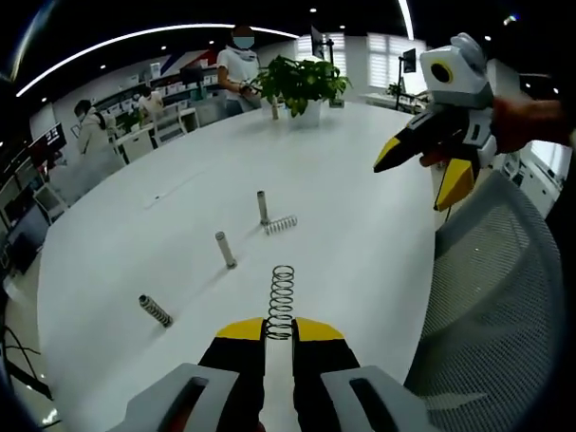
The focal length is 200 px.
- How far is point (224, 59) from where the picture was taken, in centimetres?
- about 111.8 centimetres
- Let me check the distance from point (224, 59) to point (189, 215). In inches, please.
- about 56.5 inches
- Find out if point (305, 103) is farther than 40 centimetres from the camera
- yes
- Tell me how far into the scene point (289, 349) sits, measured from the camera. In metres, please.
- about 0.171 metres
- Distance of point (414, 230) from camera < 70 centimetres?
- yes
